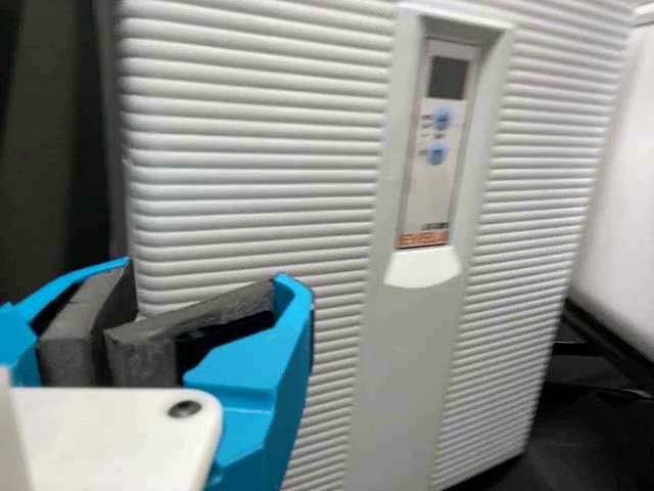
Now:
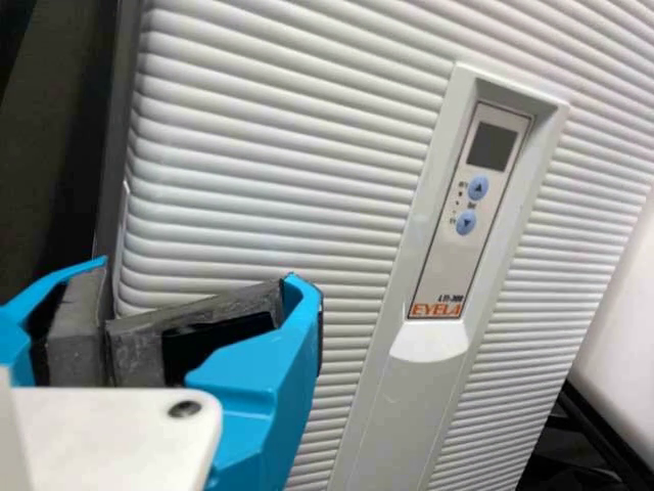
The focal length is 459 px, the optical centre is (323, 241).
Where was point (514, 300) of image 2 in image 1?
[497, 221]
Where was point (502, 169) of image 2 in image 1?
[461, 98]
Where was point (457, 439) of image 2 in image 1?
[465, 360]
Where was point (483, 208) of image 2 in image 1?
[450, 136]
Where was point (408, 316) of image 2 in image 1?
[397, 247]
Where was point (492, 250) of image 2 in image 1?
[466, 175]
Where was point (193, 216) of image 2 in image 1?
[184, 174]
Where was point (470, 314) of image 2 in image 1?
[456, 238]
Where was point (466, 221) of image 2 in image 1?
[436, 151]
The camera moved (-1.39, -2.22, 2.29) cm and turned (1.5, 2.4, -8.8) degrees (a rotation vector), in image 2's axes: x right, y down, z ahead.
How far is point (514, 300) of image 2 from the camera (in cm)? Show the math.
In image 1: (497, 221)
Lens distortion: small
With the camera's turn undone = (497, 221) rotated by (-1.5, -2.4, 8.8) degrees = (475, 258)
Disparity in y = 258 - 300 = -42 px
Pixels from centre = 258 - 241 = 17 px
Depth = (focal length · move down - pixels from centre · move ahead) / disparity = (459 · (-2.22) - 17 · 2.29) / (-42) = (-1018.98 - 38.93) / (-42) = -1057.91 / (-42) = 25.2 cm
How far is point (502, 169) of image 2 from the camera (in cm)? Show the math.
In image 1: (461, 98)
Lens distortion: small
With the camera's turn undone = (461, 98) rotated by (-1.5, -2.4, 8.8) degrees = (458, 134)
Disparity in x = 458 - 502 = -44 px
Pixels from centre = 458 - 323 = 135 px
Depth = (focal length · move right - pixels from centre · move ahead) / disparity = (459 · (-1.39) - 135 · 2.29) / (-44) = (-638.01 - 309.15) / (-44) = -947.16 / (-44) = 21.5 cm
